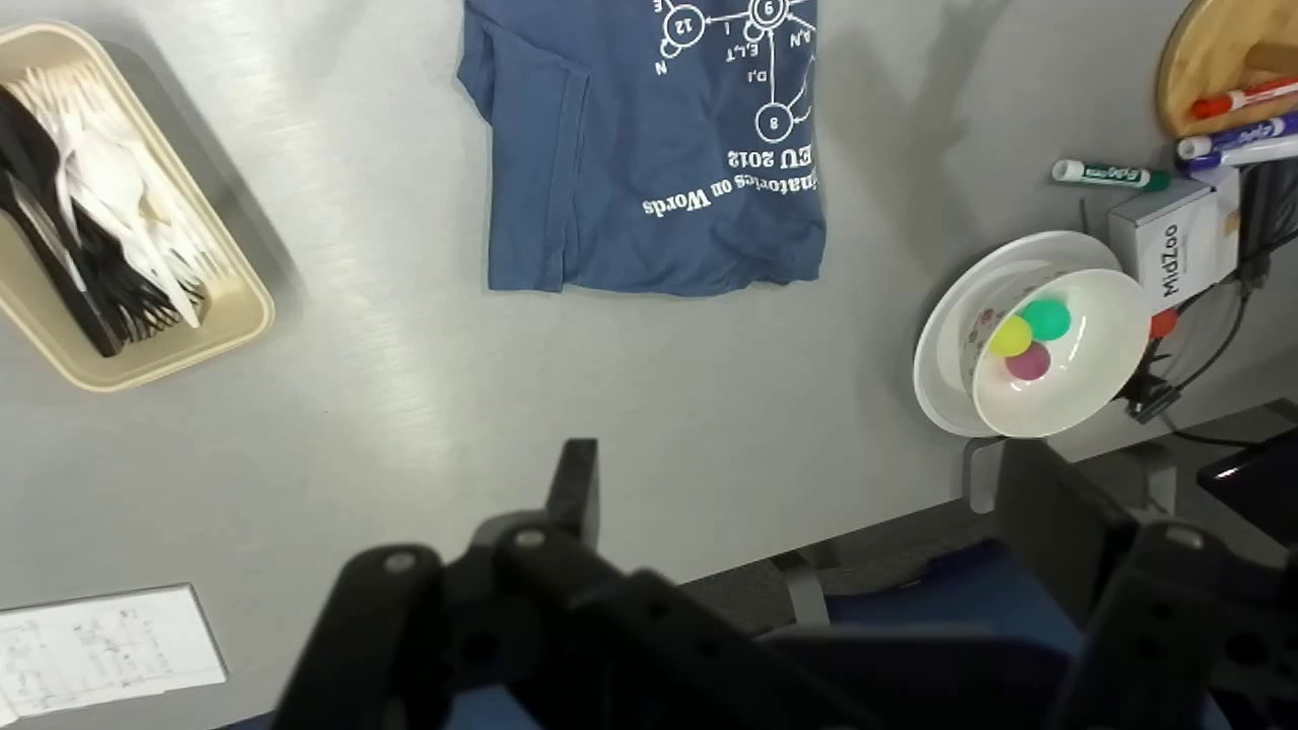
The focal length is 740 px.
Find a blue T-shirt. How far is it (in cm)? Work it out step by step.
Pixel: (649, 151)
Opposite edges: (491, 148), (814, 148)
Size in the image = 814 − 491 = 323 px
Real size ≈ 23.8 cm
Distance = focal length × real size / size in the image = 740 × 23.8 / 323 = 54.5 cm
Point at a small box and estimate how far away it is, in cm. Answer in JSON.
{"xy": [1167, 240], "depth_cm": 67.1}
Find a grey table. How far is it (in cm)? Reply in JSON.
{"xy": [384, 486], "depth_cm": 67.4}
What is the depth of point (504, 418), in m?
0.667
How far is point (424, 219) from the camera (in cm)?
56.8
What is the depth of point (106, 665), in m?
0.702
